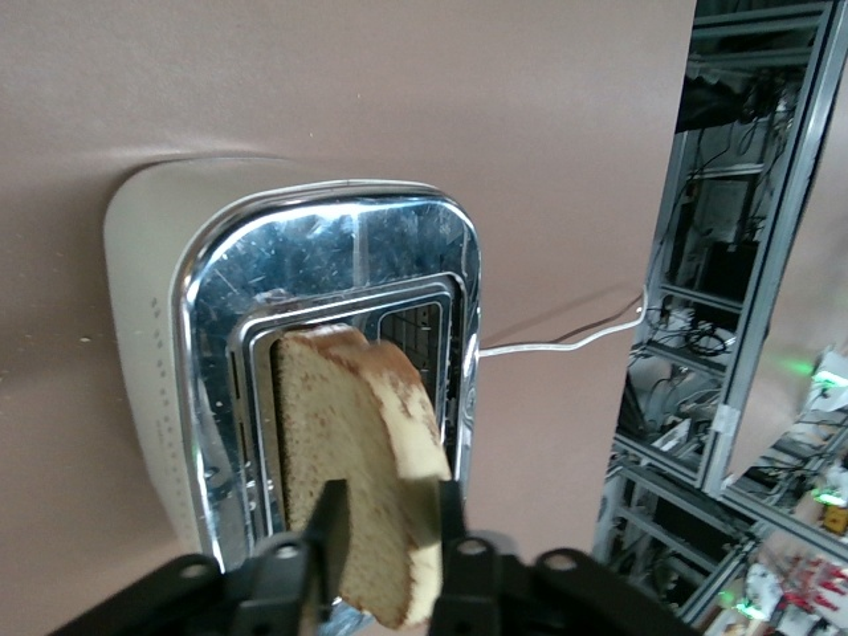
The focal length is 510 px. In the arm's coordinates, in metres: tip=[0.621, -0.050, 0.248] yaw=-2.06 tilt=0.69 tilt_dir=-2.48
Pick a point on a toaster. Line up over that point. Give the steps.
Toaster: pixel (146, 331)
Going straight down, the gripper lands at: (388, 502)
Offset right in the image ≈ -0.044 m
Offset up in the image ≈ 0.036 m
Image right, in the arm's axes = (cos(yaw), sin(yaw)) = (cos(-2.06), sin(-2.06)) = (-0.470, -0.883)
Image up, in the arm's axes = (-sin(yaw), cos(yaw)) = (0.883, -0.470)
Move = offset right * image right + offset up * image up = -0.044 * (-0.470, -0.883) + 0.036 * (0.883, -0.470) = (0.052, 0.022) m
Goal = tip + move = (0.621, -0.050) + (0.052, 0.022) = (0.673, -0.028) m
Distance to move = sqrt(0.052^2 + 0.022^2) = 0.056 m
Lined up before moving (within 0.02 m)? 0.056 >= 0.02, so no
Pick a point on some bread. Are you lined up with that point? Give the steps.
Bread: pixel (351, 437)
Going straight down, the gripper lands at: (388, 502)
Offset right in the image ≈ 0.001 m
Offset up in the image ≈ 0.012 m
Image right, in the arm's axes = (cos(yaw), sin(yaw)) = (cos(-2.06), sin(-2.06)) = (-0.470, -0.883)
Image up, in the arm's axes = (-sin(yaw), cos(yaw)) = (0.883, -0.470)
Move = offset right * image right + offset up * image up = 0.001 * (-0.470, -0.883) + 0.012 * (0.883, -0.470) = (0.010, -0.007) m
Goal = tip + move = (0.621, -0.050) + (0.010, -0.007) = (0.631, -0.057) m
Distance to move = sqrt(0.010^2 + (-0.007)^2) = 0.012 m
Lined up (within 0.02 m)? 0.012 < 0.02, so yes
